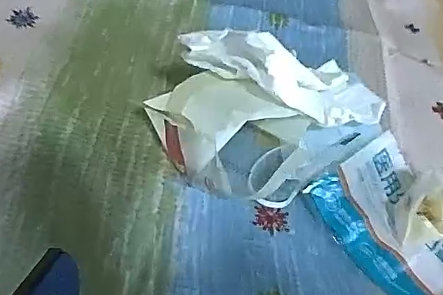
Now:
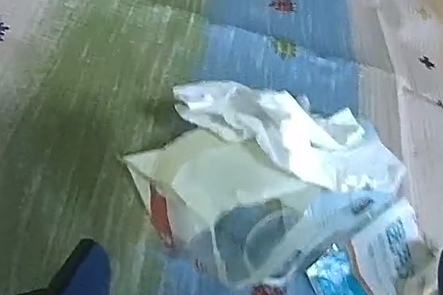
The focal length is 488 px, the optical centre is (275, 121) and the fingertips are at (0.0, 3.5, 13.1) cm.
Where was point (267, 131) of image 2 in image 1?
[256, 67]
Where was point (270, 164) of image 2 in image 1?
[260, 91]
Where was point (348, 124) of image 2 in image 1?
[333, 72]
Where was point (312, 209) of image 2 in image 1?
[306, 143]
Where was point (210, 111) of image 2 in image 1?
[209, 55]
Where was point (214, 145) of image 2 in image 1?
[214, 82]
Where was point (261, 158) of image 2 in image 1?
[252, 88]
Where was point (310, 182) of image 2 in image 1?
[297, 110]
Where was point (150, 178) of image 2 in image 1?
[164, 112]
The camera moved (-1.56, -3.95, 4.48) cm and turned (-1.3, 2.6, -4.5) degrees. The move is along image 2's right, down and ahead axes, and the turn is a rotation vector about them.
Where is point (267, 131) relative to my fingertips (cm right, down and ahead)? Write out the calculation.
Match in image 1: (256, 67)
Lens distortion: small
Corrected for the turn = (256, 67) rotated by (1.3, -2.6, 4.5) degrees = (238, 53)
Shift in y = 53 - 131 = -78 px
Pixels from centre = 53 - 121 = -68 px
Depth = (focal length × move down - pixels from centre × move ahead) / shift = (488 × (-3.95) - (-68) × 4.48) / (-78) = (-1927.6 - (-304.64)) / (-78) = -1622.96 / (-78) = 20.8 cm
Right of the camera = (x - centre x) × depth / focal length = (267 - 275) × 20.8 / 488 = -0.3 cm
Down from the camera = (y - centre y) × depth / focal length = (131 - 121) × 20.8 / 488 = 0.4 cm
Offset = (right, down, depth) - fingertips = (-0.3, 0.4, 20.8) - (0.0, 3.5, 13.1) = (-0.3, -3.1, 7.7) cm
Would the fingertips close on that exact spot? no
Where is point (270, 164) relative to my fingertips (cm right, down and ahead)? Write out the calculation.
Match in image 1: (260, 91)
Lens distortion: small
Corrected for the turn = (260, 91) rotated by (1.3, -2.6, 4.5) degrees = (241, 78)
Shift in y = 78 - 164 = -86 px
Pixels from centre = 78 - 121 = -43 px
Depth = (focal length × move down - pixels from centre × move ahead) / shift = (488 × (-3.95) - (-43) × 4.48) / (-86) = (-1927.6 - (-192.64)) / (-86) = -1734.96 / (-86) = 20.2 cm
Right of the camera = (x - centre x) × depth / focal length = (270 - 275) × 20.2 / 488 = -0.2 cm
Down from the camera = (y - centre y) × depth / focal length = (164 - 121) × 20.2 / 488 = 1.8 cm
Offset = (right, down, depth) - fingertips = (-0.2, 1.8, 20.2) - (0.0, 3.5, 13.1) = (-0.2, -1.7, 7.1) cm
Would the fingertips close on that exact spot? no
